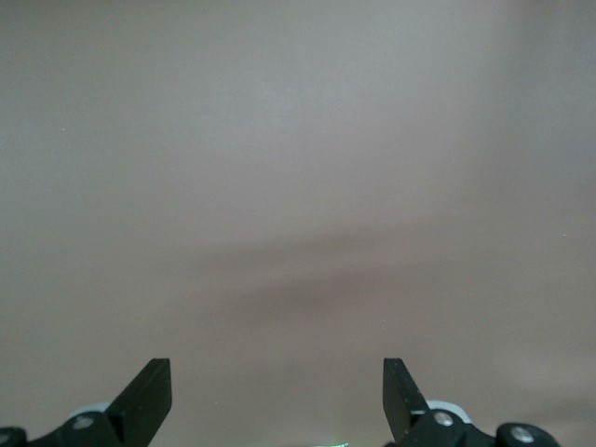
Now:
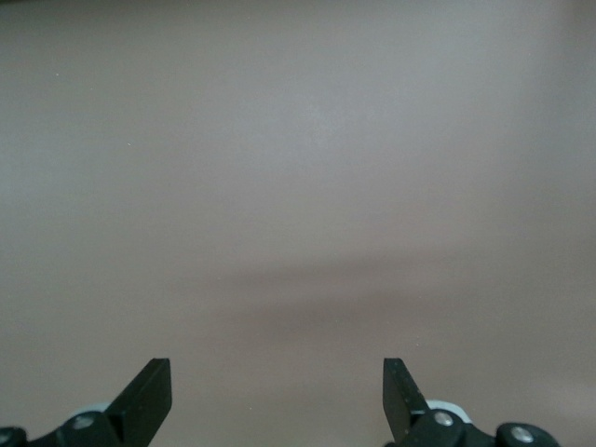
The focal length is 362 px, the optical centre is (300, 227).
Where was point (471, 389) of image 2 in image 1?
[437, 369]
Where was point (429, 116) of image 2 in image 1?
[388, 93]
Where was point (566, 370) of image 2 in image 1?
[526, 344]
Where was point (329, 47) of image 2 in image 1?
[279, 19]
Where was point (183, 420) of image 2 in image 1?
hidden
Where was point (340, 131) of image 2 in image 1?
[295, 111]
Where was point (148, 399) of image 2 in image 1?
on the gripper
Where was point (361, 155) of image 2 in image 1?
[319, 135]
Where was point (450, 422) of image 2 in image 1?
on the gripper
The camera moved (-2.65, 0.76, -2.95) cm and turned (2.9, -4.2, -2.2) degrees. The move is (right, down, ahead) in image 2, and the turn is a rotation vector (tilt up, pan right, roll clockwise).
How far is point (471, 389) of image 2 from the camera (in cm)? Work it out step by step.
Match in image 1: (437, 369)
Lens distortion: small
Corrected for the turn = (437, 369) rotated by (-2.9, 4.2, 2.2) degrees = (465, 401)
Shift in y = 401 - 389 = 12 px
Pixels from centre = 401 - 227 = 174 px
Depth = (focal length * move down - pixels from centre * move ahead) / shift = (362 * 0.76 - 174 * (-2.95)) / 12 = (275.12 - (-513.3)) / 12 = 788.42 / 12 = 65.7 cm
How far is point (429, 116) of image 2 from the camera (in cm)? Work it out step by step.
Match in image 1: (388, 93)
Lens distortion: small
Corrected for the turn = (388, 93) rotated by (-2.9, 4.2, 2.2) degrees = (420, 115)
Shift in x = 420 - 429 = -9 px, too small to triangulate
Depth by eye ≈ 59.5 cm
